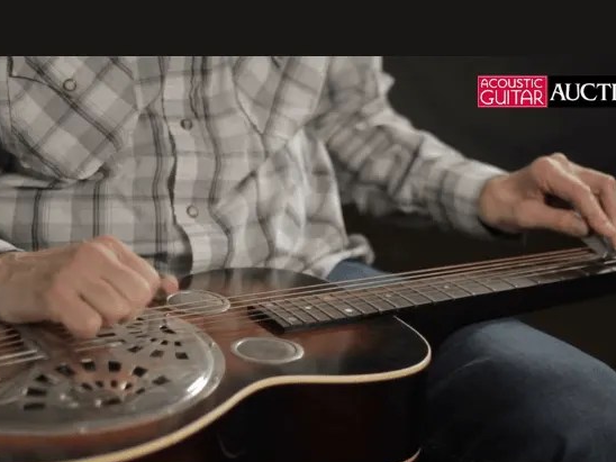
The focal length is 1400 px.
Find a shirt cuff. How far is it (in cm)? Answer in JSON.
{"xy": [464, 200], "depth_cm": 146.4}
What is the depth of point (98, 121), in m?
1.34
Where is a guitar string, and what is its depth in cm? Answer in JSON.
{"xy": [388, 274], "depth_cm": 139.9}
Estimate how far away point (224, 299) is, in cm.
135.5
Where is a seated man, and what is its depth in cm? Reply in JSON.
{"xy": [275, 202], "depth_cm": 144.8}
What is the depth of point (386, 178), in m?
1.49
